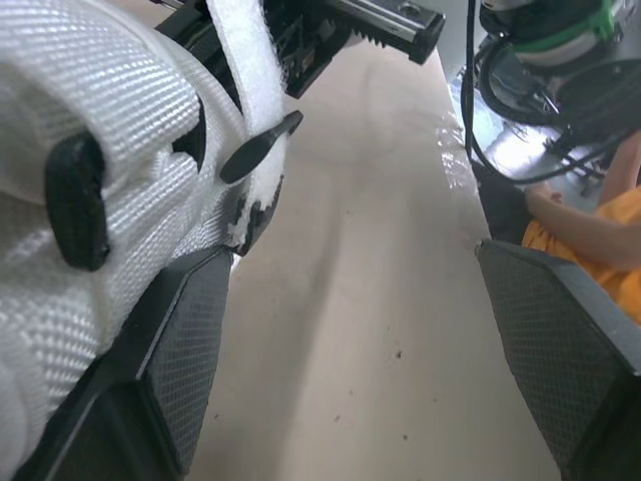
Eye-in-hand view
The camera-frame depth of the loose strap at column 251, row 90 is 0.088 meters.
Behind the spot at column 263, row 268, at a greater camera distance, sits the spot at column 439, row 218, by 0.089 meters.
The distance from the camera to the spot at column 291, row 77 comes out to 0.138 meters.
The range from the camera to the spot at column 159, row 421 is 0.059 meters.
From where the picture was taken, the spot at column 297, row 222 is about 0.165 meters away.
